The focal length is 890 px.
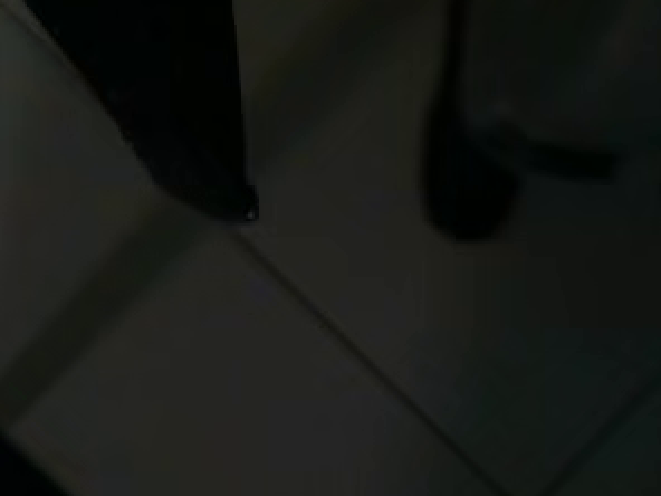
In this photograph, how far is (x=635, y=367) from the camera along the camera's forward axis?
26.69 inches

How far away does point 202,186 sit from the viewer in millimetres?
100

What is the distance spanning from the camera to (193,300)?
686 mm

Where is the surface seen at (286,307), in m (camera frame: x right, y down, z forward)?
(-0.033, 0.046, 0.687)

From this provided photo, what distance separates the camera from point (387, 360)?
68.6cm

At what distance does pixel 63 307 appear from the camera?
69.2 cm

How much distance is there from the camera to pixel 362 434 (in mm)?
685

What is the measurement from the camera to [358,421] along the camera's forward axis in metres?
0.685

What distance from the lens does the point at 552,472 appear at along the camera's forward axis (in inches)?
26.72

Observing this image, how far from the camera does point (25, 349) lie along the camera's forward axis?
0.694m
